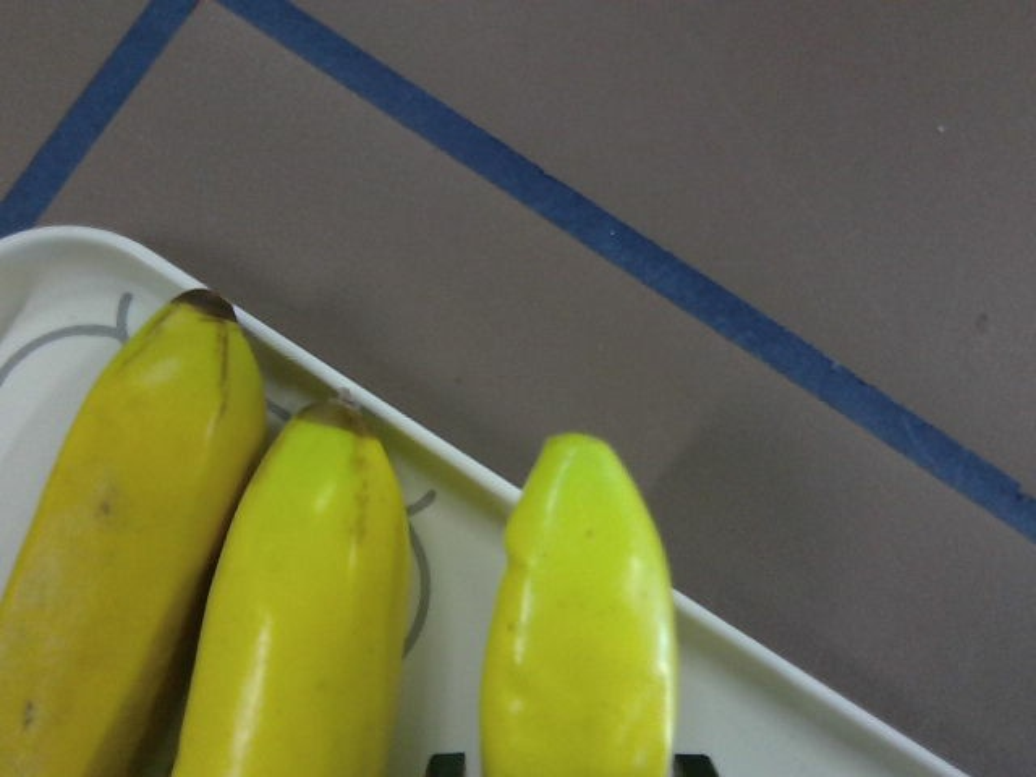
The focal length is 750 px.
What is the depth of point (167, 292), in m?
0.171
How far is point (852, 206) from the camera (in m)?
0.179
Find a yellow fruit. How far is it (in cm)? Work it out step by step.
Location: (164, 444)
Opposite edges: (38, 509), (209, 568)
Size in pixels = √((209 - 38)² + (568 - 509)²) = 181 px
Real size ≈ 3.2 cm
Depth = focal length · real size / size in pixels = 750 · 3.2 / 181 = 13.3 cm
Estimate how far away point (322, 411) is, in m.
0.150
